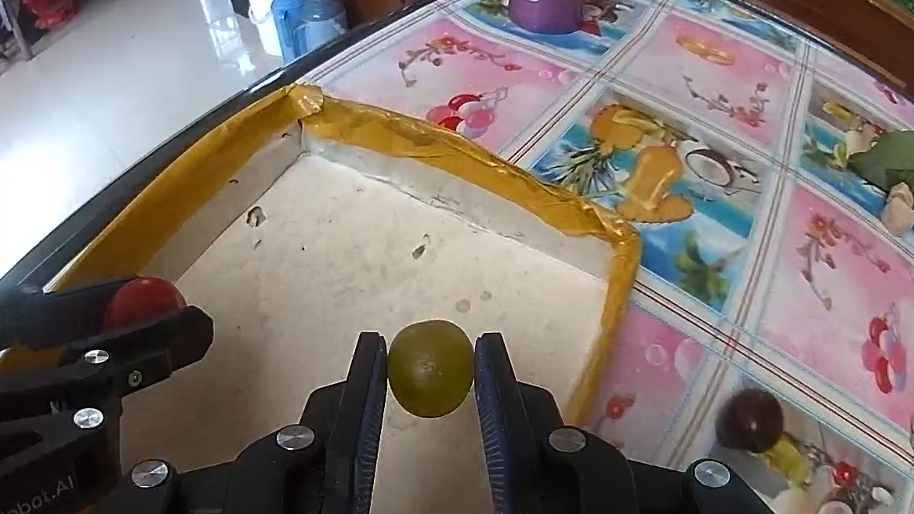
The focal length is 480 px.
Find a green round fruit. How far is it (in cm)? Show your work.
Location: (429, 355)
Edges: (430, 320), (430, 418)
Span in pixels = 418 - 320 = 98 px
Actual span: about 2.6 cm
Depth = focal length * actual span / span in pixels = 480 * 2.6 / 98 = 12.7 cm
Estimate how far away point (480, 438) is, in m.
0.163
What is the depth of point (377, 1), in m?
1.427
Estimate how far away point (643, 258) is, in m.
0.211
